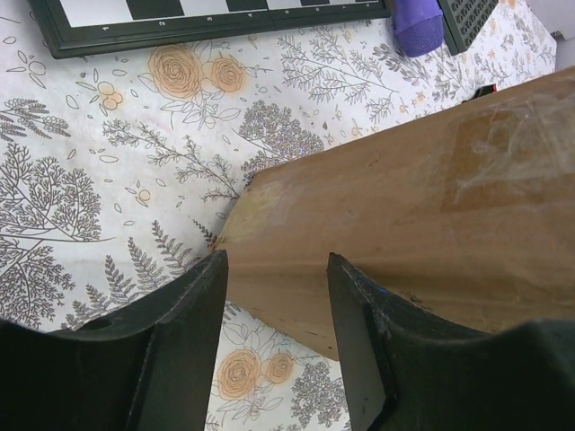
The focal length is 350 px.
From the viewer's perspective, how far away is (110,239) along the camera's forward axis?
22.6 cm

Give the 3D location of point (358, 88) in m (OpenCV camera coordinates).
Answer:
(0.081, -0.134, 0.361)

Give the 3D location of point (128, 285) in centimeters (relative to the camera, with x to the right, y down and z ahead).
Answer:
(-10.1, 4.5, 23.3)

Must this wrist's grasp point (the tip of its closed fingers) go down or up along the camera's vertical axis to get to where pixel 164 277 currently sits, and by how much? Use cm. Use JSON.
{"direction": "down", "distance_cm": 2.4}

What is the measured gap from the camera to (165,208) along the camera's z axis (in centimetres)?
24.7

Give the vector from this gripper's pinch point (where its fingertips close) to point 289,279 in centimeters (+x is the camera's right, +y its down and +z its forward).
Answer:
(0.6, 1.3, 3.1)

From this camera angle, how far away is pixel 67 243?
21.3 centimetres

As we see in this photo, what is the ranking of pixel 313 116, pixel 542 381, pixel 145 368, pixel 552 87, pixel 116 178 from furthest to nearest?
pixel 313 116, pixel 116 178, pixel 552 87, pixel 145 368, pixel 542 381

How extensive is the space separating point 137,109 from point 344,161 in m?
0.143

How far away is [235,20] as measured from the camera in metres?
0.254

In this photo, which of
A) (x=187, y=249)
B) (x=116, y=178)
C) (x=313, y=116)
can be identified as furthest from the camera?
(x=313, y=116)

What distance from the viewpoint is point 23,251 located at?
200 millimetres

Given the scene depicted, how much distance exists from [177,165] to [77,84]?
3.05 inches

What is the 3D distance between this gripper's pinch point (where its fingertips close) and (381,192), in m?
0.057

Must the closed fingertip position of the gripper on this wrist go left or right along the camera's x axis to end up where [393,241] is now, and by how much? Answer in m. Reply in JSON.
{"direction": "right", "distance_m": 0.046}

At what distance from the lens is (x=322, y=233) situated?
17.2cm

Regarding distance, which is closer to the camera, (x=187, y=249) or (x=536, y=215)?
(x=536, y=215)

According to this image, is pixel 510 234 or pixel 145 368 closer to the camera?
pixel 145 368

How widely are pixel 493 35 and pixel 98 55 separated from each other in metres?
0.575

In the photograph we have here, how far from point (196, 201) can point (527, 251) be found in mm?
209

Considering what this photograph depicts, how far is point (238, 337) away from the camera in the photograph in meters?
0.282

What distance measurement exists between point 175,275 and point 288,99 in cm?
17.7

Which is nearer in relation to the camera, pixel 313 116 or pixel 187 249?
pixel 187 249

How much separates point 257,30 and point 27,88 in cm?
16.0

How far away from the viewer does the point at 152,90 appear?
0.790 feet

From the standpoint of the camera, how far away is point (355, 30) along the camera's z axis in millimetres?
358

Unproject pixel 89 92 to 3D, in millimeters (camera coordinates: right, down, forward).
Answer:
(-120, -79, 218)
